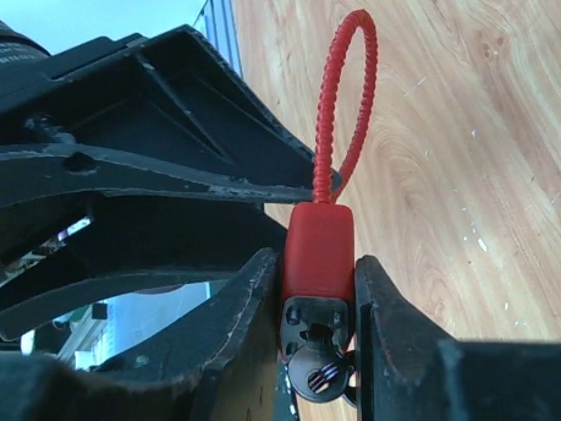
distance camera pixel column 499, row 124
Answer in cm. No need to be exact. It's roughly 30 centimeters from the lens.
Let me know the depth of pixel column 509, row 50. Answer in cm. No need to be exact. Approximately 30 centimeters.
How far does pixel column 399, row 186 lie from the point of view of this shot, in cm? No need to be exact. Somewhere near 36 centimeters.
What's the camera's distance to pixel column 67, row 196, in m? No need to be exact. Around 0.20 meters.
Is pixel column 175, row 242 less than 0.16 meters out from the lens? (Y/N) N.
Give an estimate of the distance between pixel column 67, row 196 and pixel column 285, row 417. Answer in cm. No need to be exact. Roughly 30 centimeters in a straight line.
